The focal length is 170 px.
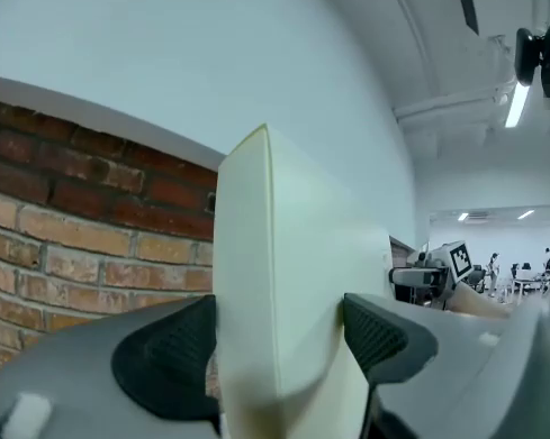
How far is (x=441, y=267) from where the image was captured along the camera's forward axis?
0.222 m

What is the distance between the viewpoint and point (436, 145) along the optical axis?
6.597 ft

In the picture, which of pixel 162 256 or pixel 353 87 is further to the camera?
pixel 353 87

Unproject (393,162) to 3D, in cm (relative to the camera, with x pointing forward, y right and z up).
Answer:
(112.0, 92.7, 45.4)

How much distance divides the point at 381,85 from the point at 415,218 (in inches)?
95.34

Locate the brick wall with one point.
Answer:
(44, 211)

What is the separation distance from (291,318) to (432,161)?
3948mm

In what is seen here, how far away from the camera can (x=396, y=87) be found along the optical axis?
134.7 centimetres

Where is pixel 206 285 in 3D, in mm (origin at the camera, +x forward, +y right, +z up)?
(361, -156, -151)

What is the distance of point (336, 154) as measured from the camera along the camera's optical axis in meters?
0.476

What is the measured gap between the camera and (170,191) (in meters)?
0.316

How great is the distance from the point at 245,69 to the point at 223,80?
0.224 feet

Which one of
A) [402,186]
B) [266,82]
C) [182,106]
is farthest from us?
[402,186]

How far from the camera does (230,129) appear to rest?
24.9 cm

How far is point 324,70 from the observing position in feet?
1.507

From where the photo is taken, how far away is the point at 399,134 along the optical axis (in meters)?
1.589

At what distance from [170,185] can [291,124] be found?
290 mm

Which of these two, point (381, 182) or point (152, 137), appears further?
point (381, 182)
